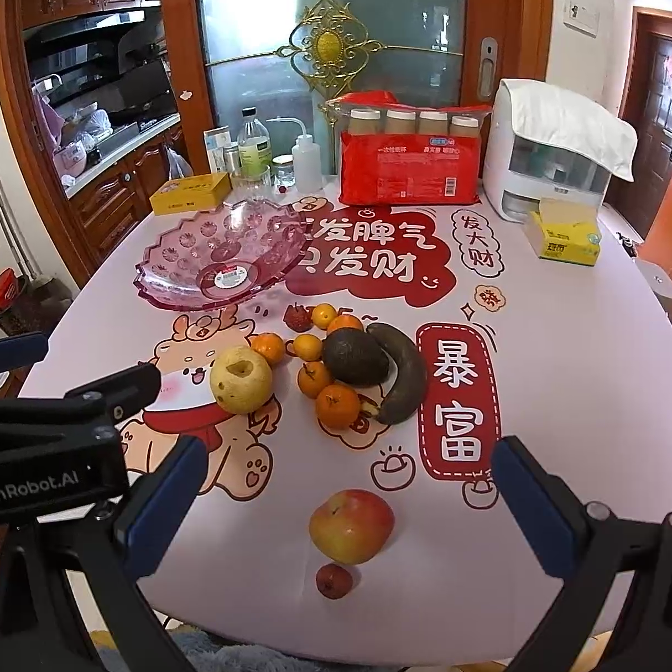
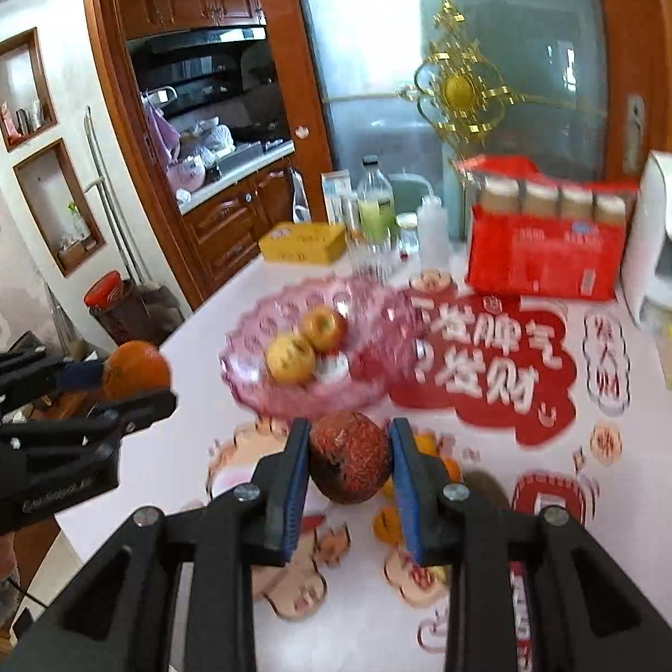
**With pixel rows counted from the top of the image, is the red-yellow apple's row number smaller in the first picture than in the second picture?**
no

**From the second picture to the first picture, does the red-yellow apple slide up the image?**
no

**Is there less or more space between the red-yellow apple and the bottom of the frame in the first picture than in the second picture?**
less

